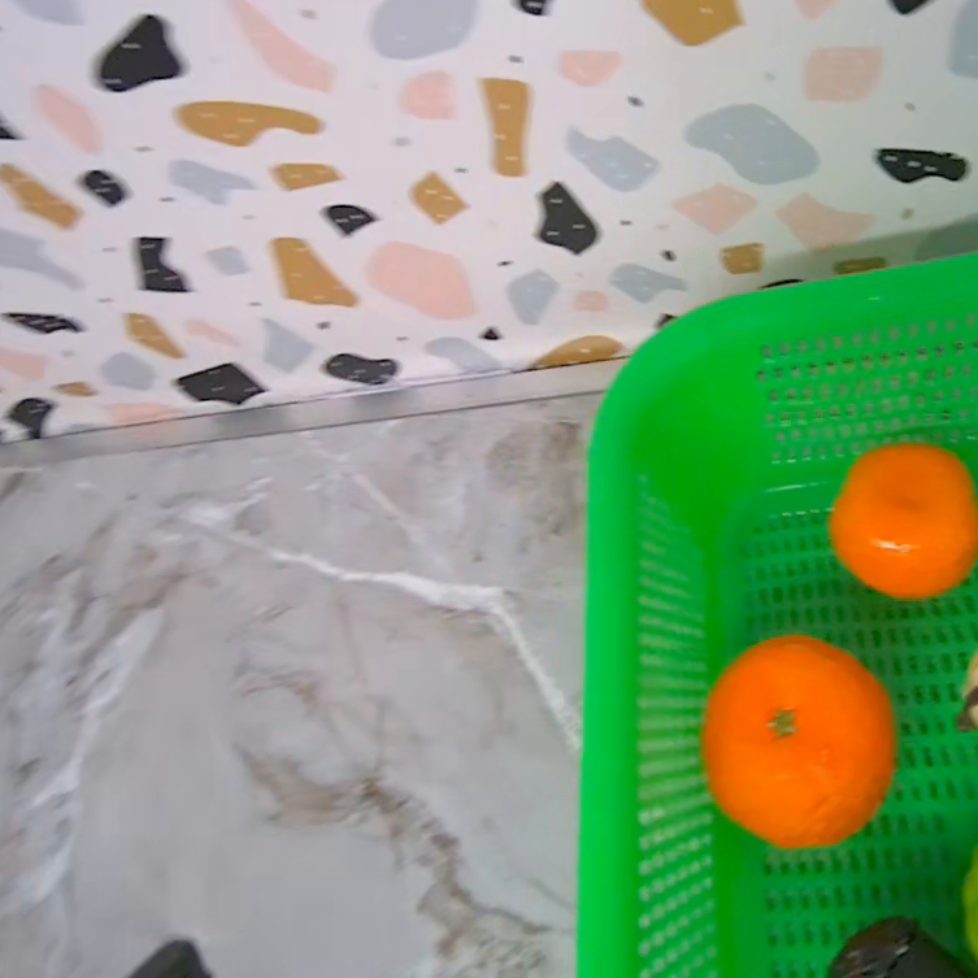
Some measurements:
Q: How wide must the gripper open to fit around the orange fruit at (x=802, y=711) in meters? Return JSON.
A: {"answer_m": 0.069}
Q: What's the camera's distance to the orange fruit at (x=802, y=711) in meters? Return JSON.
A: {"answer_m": 0.314}
